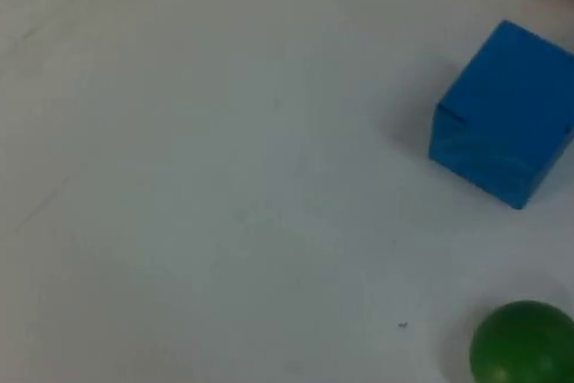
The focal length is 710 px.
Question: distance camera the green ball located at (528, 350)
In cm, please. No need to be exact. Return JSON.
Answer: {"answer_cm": 27}

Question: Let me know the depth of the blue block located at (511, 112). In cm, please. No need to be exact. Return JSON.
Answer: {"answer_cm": 28}

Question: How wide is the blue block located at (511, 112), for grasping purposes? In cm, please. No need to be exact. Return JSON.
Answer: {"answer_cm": 5}

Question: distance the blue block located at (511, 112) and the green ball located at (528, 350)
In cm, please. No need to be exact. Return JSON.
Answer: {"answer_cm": 9}

